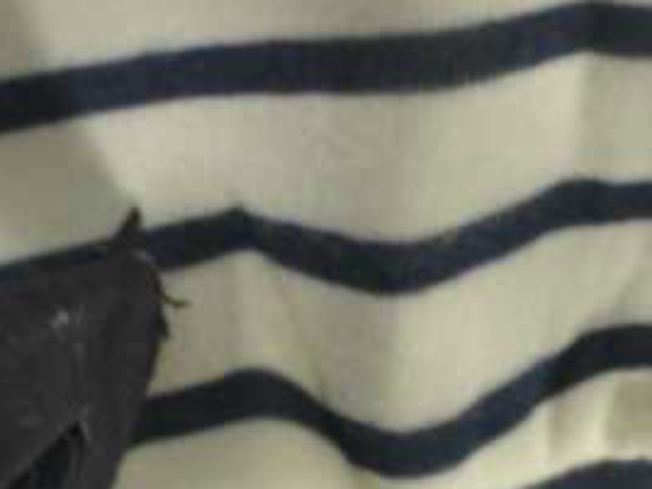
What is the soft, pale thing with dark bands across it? It is a piece of striped fabric, possibly part of a garment.
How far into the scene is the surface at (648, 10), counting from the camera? About 0.143 m.
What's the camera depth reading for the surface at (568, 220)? About 0.150 m.
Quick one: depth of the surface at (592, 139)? About 0.148 m.
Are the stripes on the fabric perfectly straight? No, the stripes are wavy, bending with the folds of the fabric.
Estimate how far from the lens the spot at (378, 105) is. About 0.145 m.
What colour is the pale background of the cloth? Cream or off-white
